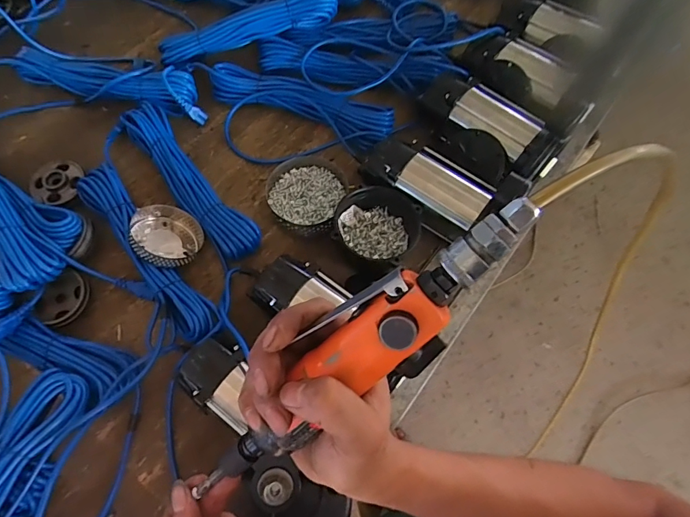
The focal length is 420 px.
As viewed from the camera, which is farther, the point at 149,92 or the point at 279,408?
the point at 149,92

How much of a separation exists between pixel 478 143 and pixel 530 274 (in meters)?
1.069

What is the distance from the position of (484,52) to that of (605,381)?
131.7 centimetres

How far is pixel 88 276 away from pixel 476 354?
1276 millimetres

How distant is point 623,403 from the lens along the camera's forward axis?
5.251 feet

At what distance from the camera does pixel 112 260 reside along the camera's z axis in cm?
68.5

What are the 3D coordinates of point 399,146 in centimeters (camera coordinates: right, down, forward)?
(8.6, -17.7, 67.4)

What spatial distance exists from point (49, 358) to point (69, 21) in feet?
2.391

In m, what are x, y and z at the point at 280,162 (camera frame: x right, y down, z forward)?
(-0.113, -0.168, 0.738)

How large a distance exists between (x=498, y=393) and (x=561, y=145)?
3.483ft

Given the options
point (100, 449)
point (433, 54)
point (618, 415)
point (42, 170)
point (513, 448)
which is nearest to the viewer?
point (100, 449)

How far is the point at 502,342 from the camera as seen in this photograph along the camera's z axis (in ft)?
5.067

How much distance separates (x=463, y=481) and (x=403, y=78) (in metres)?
0.698

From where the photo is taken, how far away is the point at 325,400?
0.212 metres

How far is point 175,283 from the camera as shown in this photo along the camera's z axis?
2.030 ft

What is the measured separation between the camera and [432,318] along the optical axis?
214mm

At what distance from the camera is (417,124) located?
78.8 cm

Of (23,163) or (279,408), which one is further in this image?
(23,163)

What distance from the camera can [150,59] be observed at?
2.720 feet

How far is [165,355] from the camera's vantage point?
0.592m

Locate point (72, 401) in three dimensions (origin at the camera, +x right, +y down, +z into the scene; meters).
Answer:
(-0.353, 0.185, 0.537)

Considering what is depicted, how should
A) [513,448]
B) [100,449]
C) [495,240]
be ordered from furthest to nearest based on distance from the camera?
[513,448] > [100,449] > [495,240]

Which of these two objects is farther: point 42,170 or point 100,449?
point 42,170
